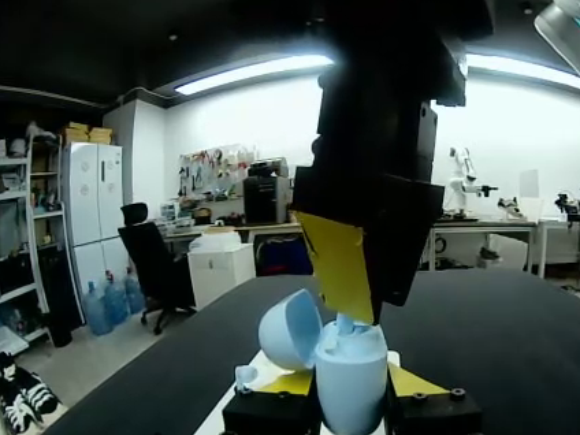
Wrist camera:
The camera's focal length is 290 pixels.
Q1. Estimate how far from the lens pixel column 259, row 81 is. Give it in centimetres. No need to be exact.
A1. 336

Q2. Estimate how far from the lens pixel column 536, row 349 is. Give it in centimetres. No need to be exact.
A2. 21

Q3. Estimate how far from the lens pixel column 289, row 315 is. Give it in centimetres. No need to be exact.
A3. 10

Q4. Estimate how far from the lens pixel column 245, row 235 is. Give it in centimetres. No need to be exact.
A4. 291

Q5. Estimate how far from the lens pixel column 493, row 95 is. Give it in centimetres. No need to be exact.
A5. 249

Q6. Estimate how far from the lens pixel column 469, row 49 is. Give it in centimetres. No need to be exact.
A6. 219

